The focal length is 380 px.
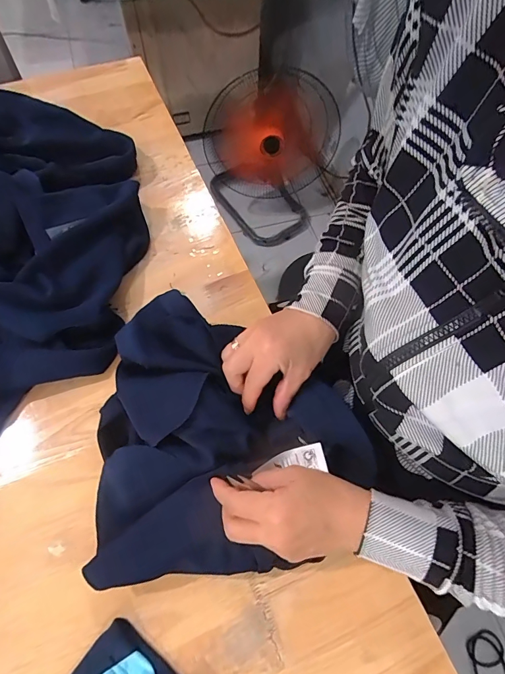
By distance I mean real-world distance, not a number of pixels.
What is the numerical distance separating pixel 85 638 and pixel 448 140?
47.6 centimetres

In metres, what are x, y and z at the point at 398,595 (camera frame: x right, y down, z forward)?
(0.134, 0.237, 0.349)

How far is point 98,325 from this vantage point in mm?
434

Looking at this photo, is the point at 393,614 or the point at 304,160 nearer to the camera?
the point at 393,614

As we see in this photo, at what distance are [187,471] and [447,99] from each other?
340 millimetres

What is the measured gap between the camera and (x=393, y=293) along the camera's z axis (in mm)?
279

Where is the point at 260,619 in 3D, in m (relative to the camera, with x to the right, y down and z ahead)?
(0.007, 0.253, 0.340)

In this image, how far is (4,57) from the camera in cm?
64.1

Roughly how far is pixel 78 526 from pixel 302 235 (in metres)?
1.266

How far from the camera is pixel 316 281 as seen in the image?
0.388 meters

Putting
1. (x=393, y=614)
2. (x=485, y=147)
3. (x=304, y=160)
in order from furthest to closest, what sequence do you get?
(x=304, y=160) → (x=393, y=614) → (x=485, y=147)

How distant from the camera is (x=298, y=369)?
1.189 ft

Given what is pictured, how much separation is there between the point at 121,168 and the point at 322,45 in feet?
4.174

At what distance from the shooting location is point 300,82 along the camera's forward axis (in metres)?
1.178

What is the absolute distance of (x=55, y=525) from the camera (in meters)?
0.368

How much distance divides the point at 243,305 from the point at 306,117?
3.451 feet

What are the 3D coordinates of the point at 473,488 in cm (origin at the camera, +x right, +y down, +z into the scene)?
(19.1, 13.1, 32.8)

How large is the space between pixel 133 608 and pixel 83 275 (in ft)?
1.105

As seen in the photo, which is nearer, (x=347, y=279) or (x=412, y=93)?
(x=412, y=93)

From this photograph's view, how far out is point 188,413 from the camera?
1.155 feet

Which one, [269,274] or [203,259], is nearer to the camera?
[203,259]

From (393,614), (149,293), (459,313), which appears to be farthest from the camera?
(149,293)

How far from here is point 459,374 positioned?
9.55 inches
